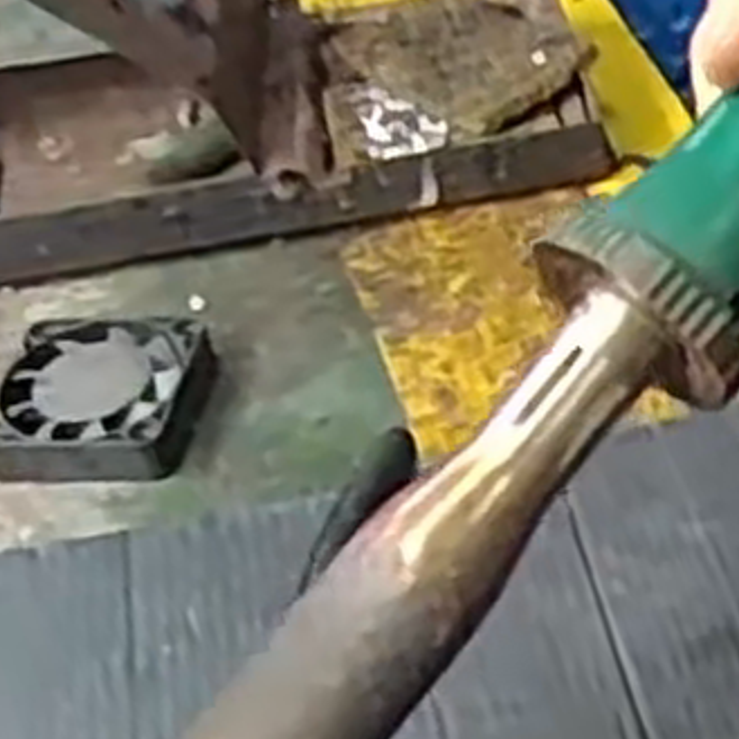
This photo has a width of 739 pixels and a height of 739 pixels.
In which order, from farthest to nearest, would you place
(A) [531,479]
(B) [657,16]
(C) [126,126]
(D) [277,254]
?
(B) [657,16] > (C) [126,126] > (D) [277,254] > (A) [531,479]

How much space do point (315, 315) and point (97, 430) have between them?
0.195 feet

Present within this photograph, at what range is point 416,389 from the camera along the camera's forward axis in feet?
1.20

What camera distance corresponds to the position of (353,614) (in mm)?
214

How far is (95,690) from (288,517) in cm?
5.0

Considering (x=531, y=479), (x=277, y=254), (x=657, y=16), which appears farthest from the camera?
(x=657, y=16)

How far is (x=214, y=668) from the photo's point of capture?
0.31 metres

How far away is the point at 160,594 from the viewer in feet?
1.07

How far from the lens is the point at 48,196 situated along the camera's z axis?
44.5 centimetres

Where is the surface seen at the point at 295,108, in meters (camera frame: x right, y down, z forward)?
(-0.017, -0.061, 0.412)

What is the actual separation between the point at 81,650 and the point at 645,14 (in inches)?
15.64

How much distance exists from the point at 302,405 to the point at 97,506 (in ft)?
0.15

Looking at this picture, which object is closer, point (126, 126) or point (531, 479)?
point (531, 479)

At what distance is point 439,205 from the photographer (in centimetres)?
40.8

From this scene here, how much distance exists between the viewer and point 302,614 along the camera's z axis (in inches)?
8.50

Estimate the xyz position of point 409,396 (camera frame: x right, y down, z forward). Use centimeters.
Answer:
(0.9, 0.6, 36.5)

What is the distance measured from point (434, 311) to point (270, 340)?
0.120 ft

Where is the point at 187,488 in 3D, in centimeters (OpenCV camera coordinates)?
(-3.6, 2.4, 35.3)

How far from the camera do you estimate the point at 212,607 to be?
0.32m

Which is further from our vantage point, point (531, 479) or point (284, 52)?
point (284, 52)

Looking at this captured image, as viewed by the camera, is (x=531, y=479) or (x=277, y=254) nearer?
(x=531, y=479)

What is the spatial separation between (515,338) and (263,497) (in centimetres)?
6.7

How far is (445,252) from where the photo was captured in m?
0.40
